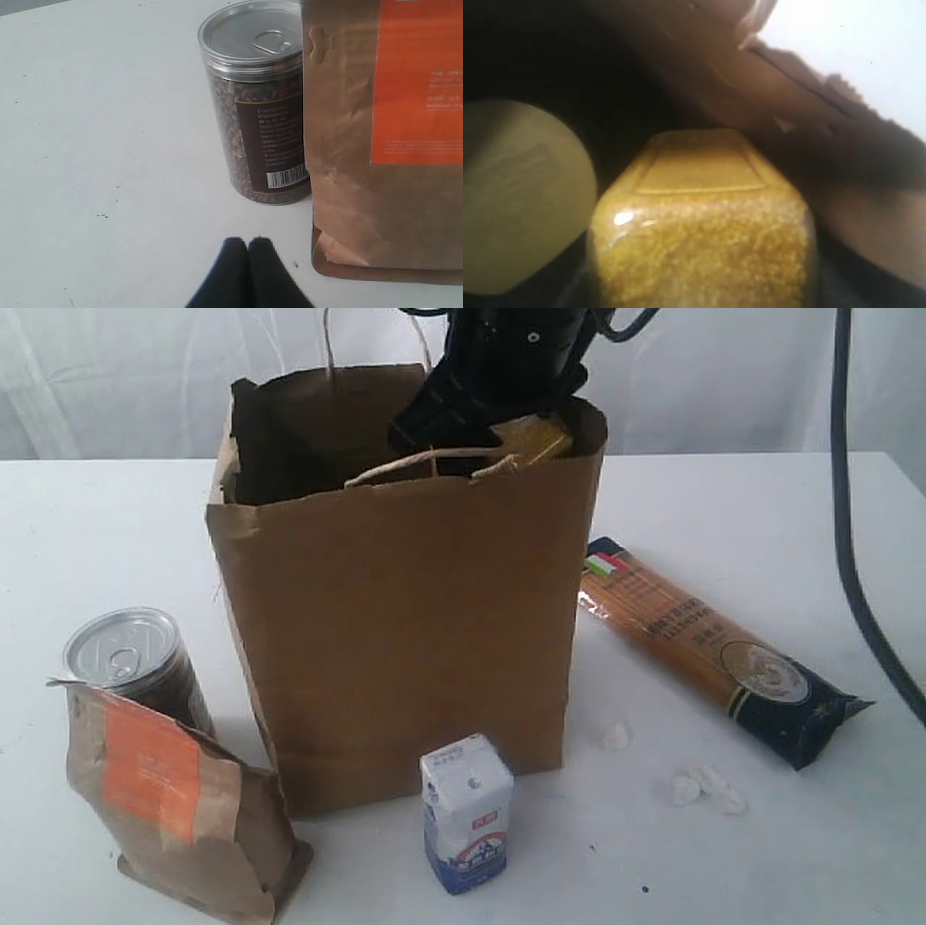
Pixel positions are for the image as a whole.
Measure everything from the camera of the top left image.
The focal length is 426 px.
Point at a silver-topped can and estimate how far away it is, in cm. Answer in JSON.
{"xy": [255, 96], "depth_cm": 23.9}
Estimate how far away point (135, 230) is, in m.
0.311
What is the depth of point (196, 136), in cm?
38.2
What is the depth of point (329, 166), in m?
0.215
